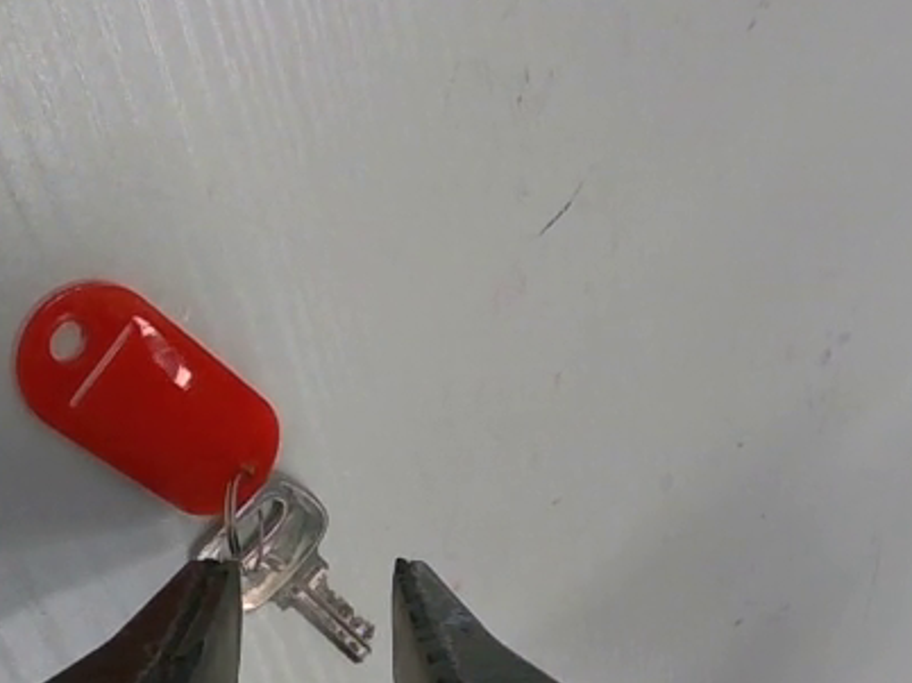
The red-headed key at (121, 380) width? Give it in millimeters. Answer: 22
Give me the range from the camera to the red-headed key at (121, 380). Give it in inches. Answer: 5.6
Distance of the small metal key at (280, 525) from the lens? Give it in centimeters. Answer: 17.3
